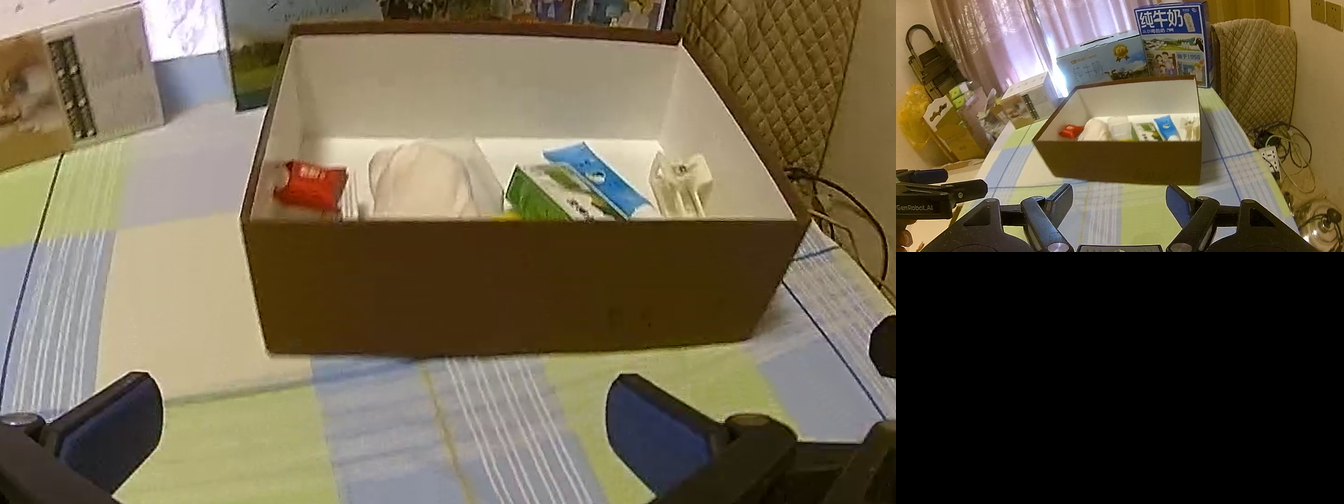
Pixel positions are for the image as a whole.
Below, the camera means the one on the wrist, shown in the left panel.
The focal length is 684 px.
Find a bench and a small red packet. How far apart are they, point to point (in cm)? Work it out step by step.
Bench: at (57, 273), depth: about 48.3 cm
Small red packet: at (311, 183), depth: about 46.2 cm
Gap in the image plane: about 21.3 cm
Depth gap = 48.3 - 46.2 = 2.1 cm
Total distance = sqrt(gap in the image plane^2 + depth gap^2) = sqrt(21.3^2 + 2.1^2) = 21.4 cm
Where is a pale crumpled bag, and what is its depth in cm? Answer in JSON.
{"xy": [423, 179], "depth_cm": 44.1}
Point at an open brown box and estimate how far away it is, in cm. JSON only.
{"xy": [523, 286], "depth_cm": 38.4}
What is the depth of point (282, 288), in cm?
38.7
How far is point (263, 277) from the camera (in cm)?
38.3
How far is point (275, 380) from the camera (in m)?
0.419
